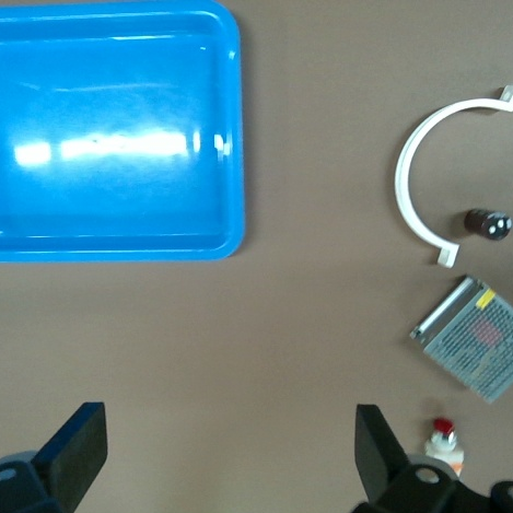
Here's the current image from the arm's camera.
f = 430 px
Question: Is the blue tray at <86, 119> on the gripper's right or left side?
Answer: Easy: left.

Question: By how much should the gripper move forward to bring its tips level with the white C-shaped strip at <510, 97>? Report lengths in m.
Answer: 0.285 m from the fingertips.

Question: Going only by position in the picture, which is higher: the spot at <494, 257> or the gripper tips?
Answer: The spot at <494, 257> is higher in the picture.

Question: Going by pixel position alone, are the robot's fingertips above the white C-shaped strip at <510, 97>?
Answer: No.

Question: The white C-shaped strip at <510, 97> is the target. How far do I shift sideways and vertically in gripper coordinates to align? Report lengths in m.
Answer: The in-plane displacement from the gripper axis to the white C-shaped strip at <510, 97> amounts to 0.268 m right and 0.211 m up.

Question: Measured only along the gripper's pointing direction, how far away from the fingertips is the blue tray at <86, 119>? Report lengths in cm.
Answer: Something like 32.5 cm.

